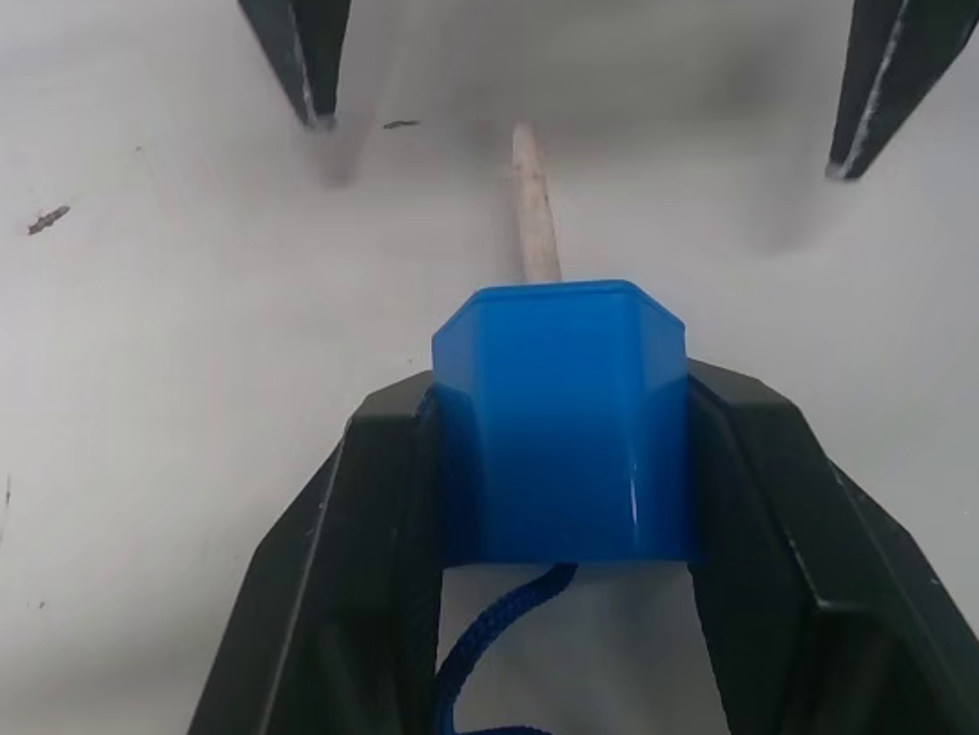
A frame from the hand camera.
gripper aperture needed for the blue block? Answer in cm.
2.8 cm
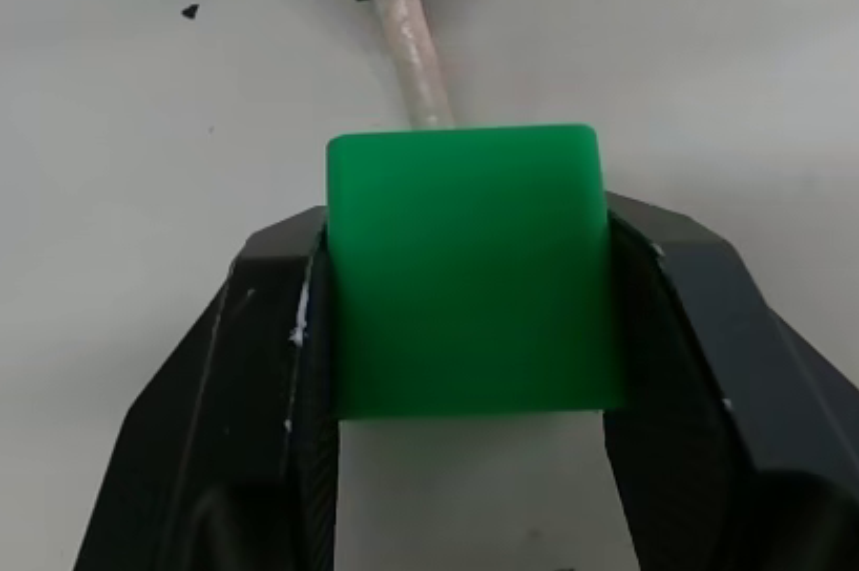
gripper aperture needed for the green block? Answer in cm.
2.6 cm
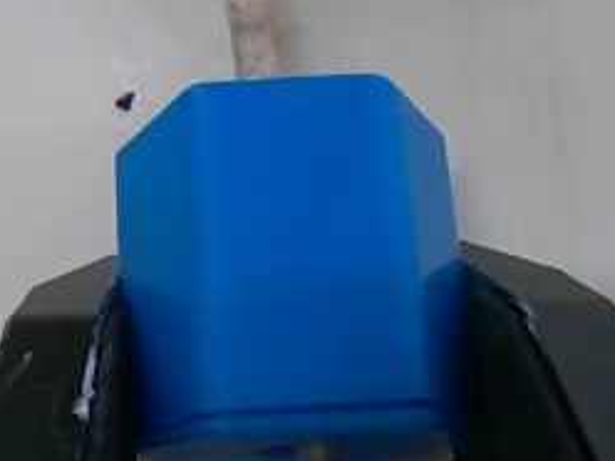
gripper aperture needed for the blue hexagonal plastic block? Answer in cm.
3.0 cm
